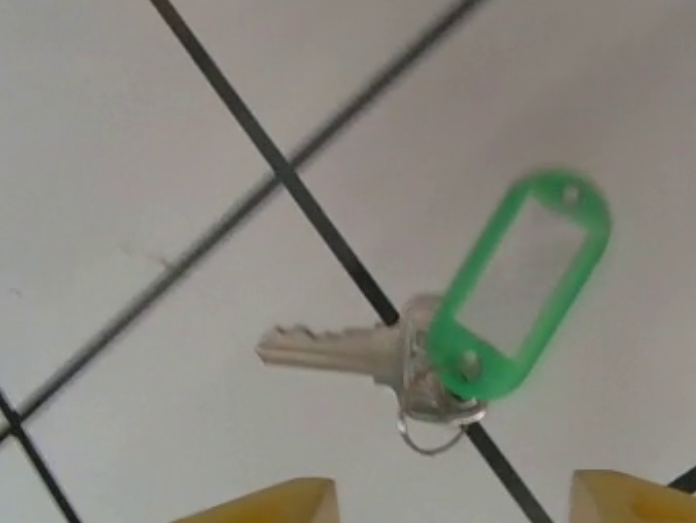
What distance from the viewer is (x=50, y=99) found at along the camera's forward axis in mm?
205

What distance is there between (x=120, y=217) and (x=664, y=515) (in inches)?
6.05

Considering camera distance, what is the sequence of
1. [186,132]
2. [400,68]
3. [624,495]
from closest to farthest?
[624,495] < [400,68] < [186,132]

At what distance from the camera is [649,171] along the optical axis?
149mm

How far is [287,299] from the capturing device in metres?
0.18

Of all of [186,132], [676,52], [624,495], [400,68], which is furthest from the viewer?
[186,132]

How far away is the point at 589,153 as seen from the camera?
0.15 m

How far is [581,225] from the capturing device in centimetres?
15.4

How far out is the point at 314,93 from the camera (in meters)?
0.18

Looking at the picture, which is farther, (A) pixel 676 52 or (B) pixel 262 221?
(B) pixel 262 221

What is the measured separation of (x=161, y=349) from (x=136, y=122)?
0.05m

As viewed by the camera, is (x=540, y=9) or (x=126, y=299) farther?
(x=126, y=299)

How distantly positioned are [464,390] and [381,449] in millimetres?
24

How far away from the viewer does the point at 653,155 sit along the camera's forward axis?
0.15 meters

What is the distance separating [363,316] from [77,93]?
0.296 feet

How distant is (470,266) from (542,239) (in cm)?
1.6

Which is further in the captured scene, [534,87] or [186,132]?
[186,132]

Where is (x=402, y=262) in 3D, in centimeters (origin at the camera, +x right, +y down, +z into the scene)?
(1.2, 0.0, 17.1)

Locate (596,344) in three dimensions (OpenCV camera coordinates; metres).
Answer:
(0.048, 0.016, 0.155)

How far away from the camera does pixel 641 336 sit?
15.2 centimetres

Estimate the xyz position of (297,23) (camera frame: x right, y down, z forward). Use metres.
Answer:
(-0.011, -0.052, 0.176)

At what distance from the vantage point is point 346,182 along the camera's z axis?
0.572 feet
